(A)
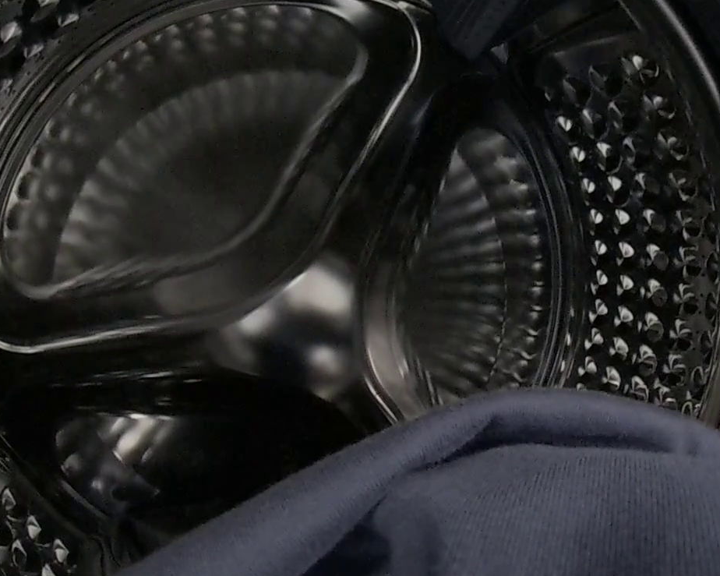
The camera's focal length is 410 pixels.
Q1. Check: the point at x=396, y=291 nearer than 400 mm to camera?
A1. yes

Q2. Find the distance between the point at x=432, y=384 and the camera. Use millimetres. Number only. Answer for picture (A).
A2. 309

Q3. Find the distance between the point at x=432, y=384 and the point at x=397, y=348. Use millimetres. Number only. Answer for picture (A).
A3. 49

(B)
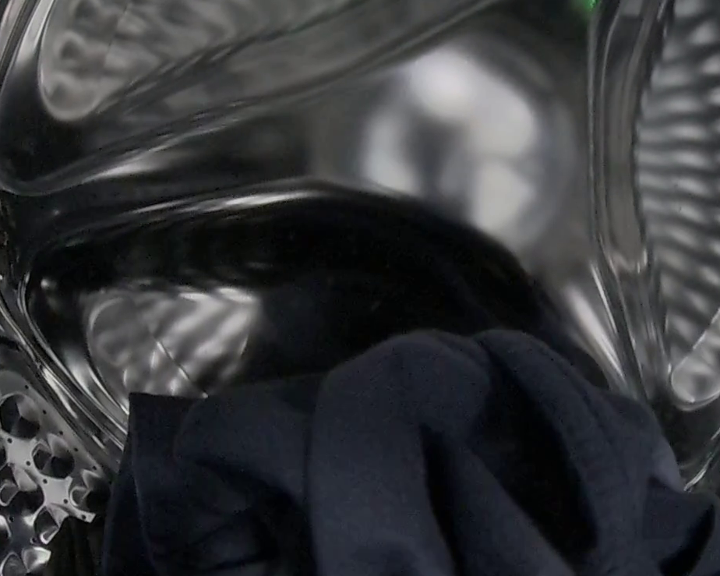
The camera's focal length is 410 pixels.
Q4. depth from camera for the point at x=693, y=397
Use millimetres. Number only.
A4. 183

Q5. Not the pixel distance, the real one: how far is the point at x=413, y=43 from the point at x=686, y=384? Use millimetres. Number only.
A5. 229

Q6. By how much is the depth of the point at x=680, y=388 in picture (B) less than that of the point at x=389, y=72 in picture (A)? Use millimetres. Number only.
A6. 103

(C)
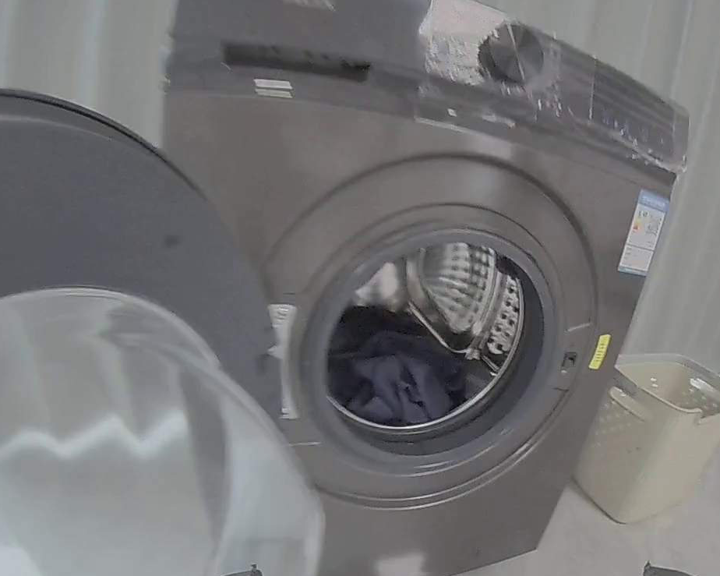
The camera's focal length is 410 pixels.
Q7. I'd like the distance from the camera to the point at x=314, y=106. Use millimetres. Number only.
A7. 336

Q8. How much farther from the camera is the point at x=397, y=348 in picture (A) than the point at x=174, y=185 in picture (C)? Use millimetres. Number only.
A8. 64

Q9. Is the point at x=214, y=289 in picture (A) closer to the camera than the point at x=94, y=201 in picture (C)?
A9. no

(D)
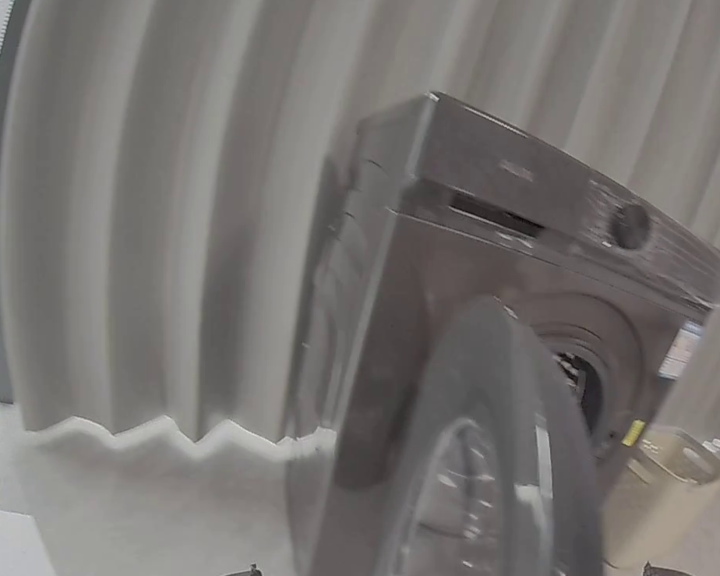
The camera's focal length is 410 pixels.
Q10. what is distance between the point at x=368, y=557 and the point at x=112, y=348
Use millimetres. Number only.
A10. 727

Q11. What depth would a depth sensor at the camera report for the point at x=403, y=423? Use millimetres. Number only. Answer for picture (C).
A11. 557

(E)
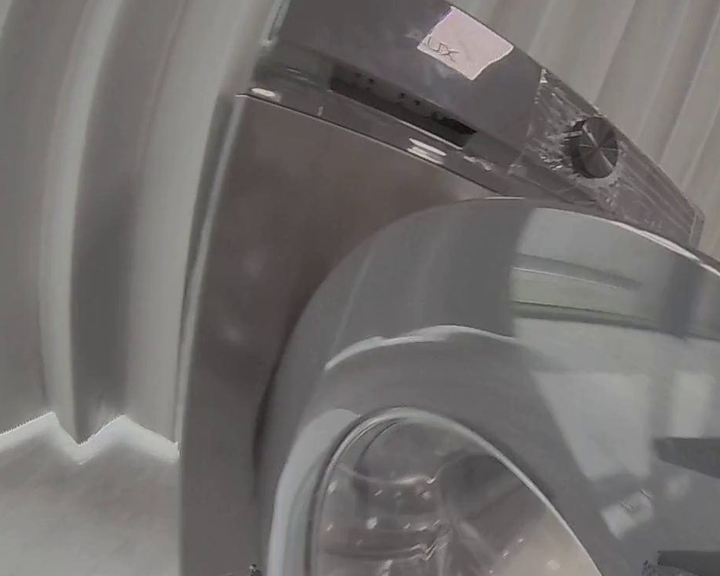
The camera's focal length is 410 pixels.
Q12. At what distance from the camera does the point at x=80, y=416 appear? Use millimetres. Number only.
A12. 780

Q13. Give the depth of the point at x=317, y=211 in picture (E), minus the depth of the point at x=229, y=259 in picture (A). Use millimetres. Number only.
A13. 43

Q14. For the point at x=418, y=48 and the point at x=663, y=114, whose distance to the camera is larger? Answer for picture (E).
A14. point at x=663, y=114

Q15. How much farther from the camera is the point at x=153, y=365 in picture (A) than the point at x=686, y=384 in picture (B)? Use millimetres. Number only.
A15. 78

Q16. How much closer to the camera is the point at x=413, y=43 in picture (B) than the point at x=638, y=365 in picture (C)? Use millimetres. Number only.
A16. 726

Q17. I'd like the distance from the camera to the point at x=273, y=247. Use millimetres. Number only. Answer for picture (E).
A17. 302

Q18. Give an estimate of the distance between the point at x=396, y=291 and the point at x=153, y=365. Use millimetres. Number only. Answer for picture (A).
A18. 174

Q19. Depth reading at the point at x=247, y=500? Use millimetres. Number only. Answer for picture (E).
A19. 363

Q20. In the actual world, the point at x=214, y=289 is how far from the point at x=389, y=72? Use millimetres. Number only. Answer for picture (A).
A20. 194

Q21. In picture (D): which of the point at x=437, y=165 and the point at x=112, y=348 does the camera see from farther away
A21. point at x=112, y=348

